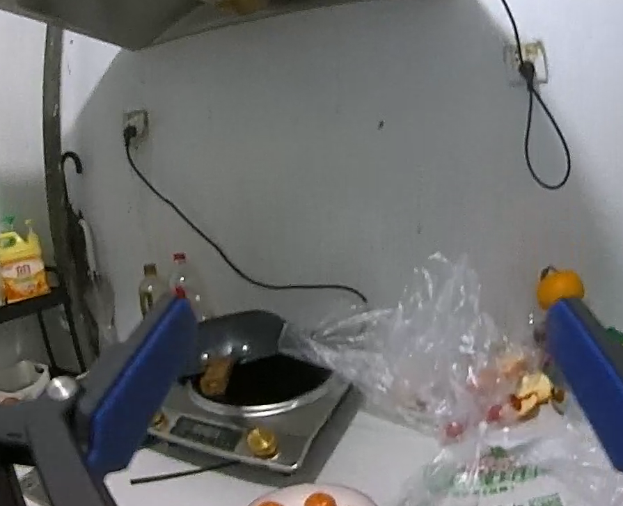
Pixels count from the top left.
shallower of the spot at pixel 189,66 and the spot at pixel 96,295: the spot at pixel 189,66
the spot at pixel 280,328 z distance from camera: 0.84 meters
far object the spot at pixel 468,294 vs the spot at pixel 280,133: the spot at pixel 280,133
